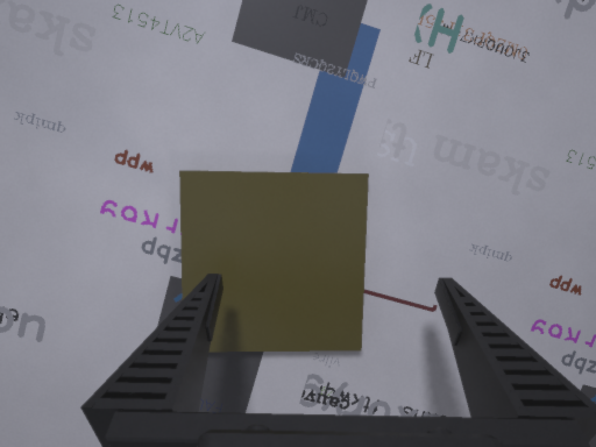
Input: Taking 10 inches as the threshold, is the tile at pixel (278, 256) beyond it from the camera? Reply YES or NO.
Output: NO.
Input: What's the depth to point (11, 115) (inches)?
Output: About 5.4 inches.
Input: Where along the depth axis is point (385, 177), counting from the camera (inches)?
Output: About 5.8 inches.
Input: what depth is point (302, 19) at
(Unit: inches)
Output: About 5.4 inches.
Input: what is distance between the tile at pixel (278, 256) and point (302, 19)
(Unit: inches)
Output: About 3.2 inches.
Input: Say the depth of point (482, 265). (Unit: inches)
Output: About 6.0 inches.
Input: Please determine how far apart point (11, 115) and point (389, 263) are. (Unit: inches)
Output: About 5.5 inches.
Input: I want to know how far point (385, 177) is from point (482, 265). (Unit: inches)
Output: About 2.0 inches.
